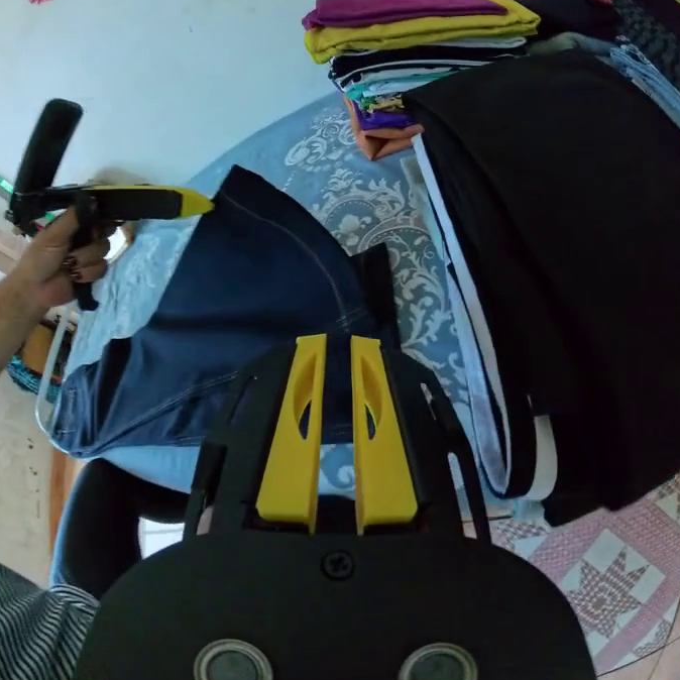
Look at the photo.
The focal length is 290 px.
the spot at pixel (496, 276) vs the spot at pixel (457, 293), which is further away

spot at pixel (457, 293)

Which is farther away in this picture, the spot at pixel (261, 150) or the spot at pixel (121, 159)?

spot at pixel (121, 159)

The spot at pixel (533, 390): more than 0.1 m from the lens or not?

yep

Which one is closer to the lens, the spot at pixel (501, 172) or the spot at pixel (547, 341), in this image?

spot at pixel (547, 341)

